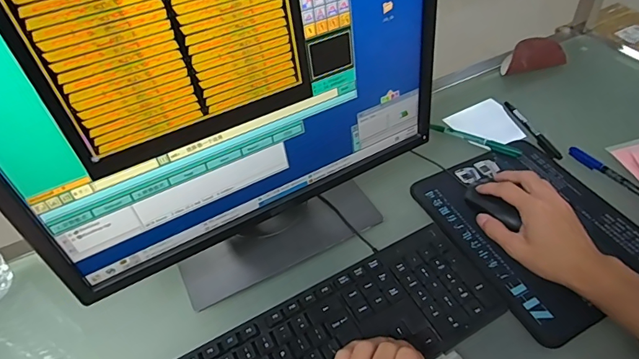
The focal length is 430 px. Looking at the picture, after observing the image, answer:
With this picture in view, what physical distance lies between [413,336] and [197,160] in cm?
26.4

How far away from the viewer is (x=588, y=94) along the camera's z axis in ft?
2.723

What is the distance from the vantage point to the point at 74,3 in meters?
0.283

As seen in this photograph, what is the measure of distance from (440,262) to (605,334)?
174 mm

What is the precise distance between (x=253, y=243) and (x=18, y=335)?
13.08 inches

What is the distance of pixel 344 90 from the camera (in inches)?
16.82

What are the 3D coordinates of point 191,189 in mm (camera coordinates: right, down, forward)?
(-117, 9, 407)

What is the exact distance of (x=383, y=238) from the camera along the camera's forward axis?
0.514m

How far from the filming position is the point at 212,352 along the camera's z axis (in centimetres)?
42.1

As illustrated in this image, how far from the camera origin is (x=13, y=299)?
55.4 cm

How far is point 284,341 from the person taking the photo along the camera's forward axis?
421 mm

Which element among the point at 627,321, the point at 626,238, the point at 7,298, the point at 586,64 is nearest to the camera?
the point at 627,321

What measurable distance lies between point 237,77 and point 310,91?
0.073 metres

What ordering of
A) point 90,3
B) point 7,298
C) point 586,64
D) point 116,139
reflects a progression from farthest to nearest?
point 586,64 → point 7,298 → point 116,139 → point 90,3

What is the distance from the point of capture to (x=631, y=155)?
576 millimetres

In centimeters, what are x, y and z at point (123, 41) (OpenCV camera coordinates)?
(-13.4, -9.5, 30.8)

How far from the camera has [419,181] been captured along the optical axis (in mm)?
584

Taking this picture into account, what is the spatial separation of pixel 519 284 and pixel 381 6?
12.83 inches

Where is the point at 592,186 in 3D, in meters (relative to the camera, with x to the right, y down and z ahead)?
(0.365, 0.010, 0.556)

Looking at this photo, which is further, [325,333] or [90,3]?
[325,333]

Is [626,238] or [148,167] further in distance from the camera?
[626,238]

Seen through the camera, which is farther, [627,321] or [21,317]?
[21,317]

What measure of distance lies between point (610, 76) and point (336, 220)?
629 millimetres
